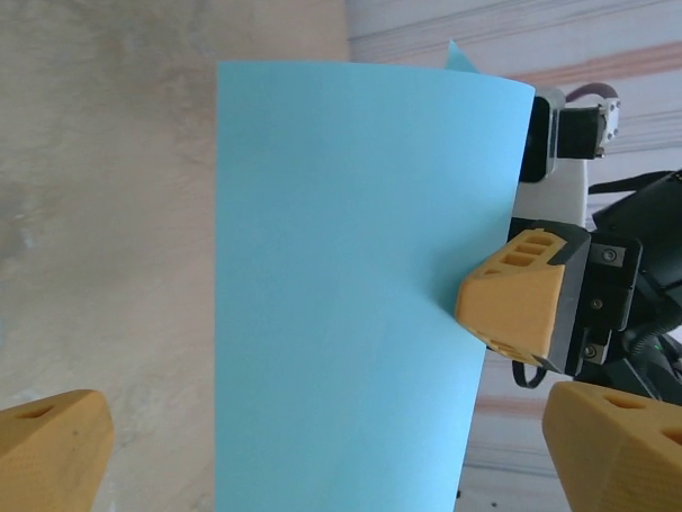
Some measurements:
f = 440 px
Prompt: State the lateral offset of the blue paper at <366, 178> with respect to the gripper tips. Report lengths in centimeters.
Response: 1.5 cm to the right

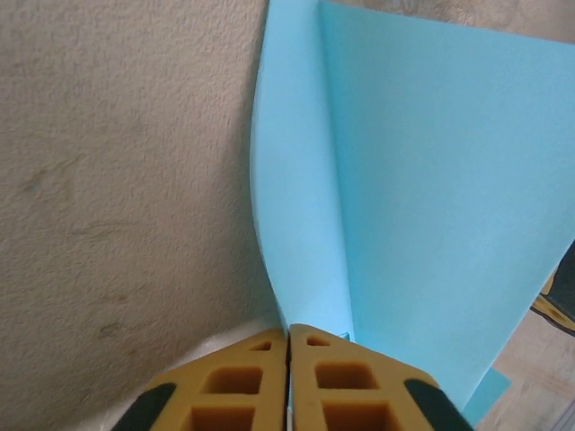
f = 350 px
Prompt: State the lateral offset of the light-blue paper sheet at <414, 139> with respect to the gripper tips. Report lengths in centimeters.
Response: 3.5 cm to the right

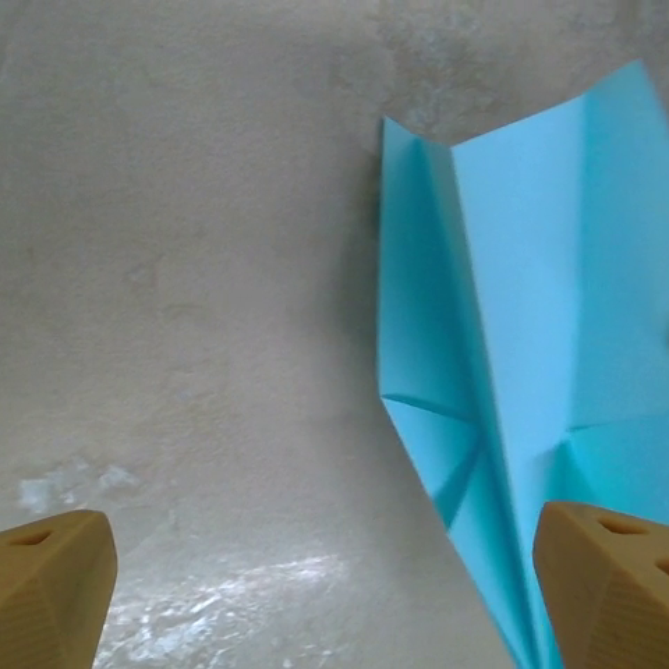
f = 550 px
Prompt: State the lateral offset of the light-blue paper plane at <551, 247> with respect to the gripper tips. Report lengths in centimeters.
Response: 7.1 cm to the right

